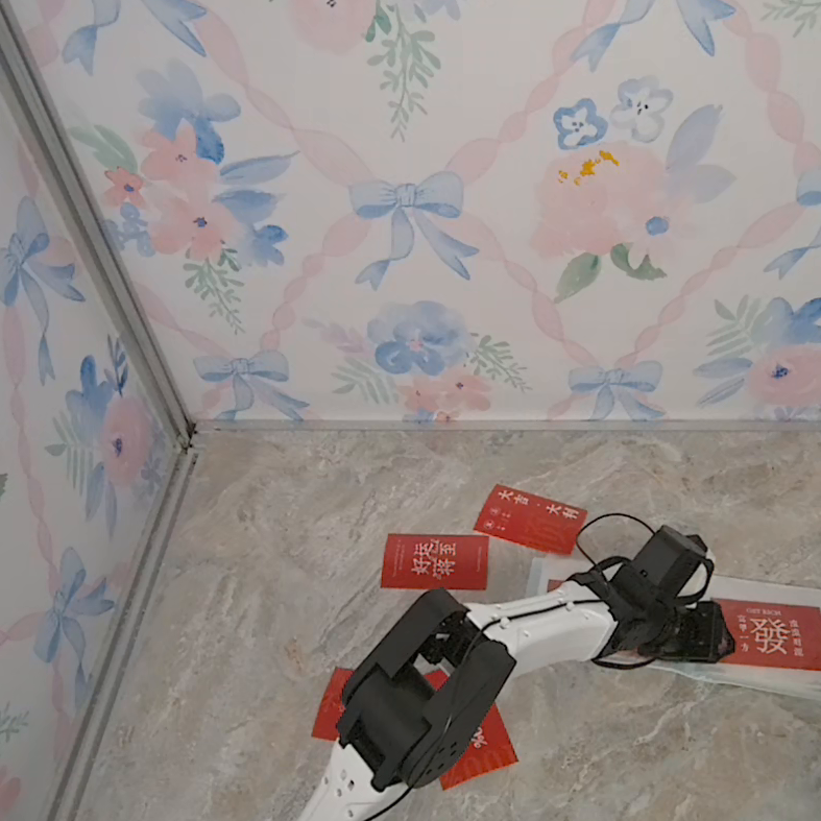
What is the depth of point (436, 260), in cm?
104.4
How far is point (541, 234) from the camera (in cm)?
101.7
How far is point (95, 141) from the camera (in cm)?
91.5
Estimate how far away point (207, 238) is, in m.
1.015
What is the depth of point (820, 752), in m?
0.905
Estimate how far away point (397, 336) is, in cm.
113.7
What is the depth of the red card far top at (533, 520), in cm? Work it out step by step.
Real span ≈ 14.2 cm
Edge pixels: (485, 506), (581, 534)
Span in the image = √((581 − 485)² + (534 − 506)²) = 100 px
Focal length ≈ 780 px
Depth = focal length × real span ÷ span in the image = 780 × 14.2 ÷ 100 = 110.8 cm
